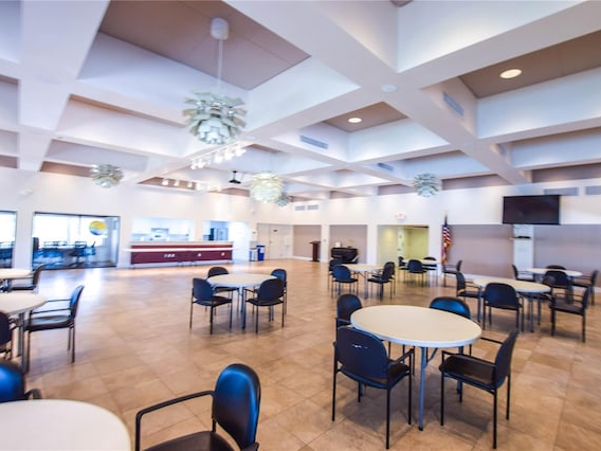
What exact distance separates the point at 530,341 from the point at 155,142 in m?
8.37

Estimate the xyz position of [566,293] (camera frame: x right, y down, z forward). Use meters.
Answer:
(6.08, 1.56, 6.34)

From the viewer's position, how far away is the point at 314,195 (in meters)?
15.2

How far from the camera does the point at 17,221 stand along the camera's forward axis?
10271mm

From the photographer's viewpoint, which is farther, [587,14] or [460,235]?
[460,235]

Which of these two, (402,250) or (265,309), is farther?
(402,250)

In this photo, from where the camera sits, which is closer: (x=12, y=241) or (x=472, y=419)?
(x=472, y=419)

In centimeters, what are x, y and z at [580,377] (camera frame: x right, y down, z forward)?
(337, 182, 333)

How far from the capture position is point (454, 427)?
2.46 meters

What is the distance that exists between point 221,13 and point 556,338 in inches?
267

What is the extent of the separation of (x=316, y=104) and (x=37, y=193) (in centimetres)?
1154

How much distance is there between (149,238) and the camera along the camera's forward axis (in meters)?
14.1

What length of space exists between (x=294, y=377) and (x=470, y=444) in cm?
178

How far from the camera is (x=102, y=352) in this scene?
399 cm

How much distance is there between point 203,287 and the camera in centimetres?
471

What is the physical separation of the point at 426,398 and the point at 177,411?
7.99 feet

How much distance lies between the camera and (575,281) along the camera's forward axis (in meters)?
7.69

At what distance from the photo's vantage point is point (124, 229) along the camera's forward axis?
1241 centimetres

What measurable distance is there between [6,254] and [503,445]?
14314 millimetres

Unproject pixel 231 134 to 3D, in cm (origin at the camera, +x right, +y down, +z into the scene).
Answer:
(-83, -110, 355)

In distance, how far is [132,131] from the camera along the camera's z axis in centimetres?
659

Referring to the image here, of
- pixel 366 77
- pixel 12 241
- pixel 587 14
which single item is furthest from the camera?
pixel 12 241

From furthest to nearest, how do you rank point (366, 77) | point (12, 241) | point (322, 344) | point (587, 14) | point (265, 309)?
point (12, 241)
point (265, 309)
point (322, 344)
point (366, 77)
point (587, 14)
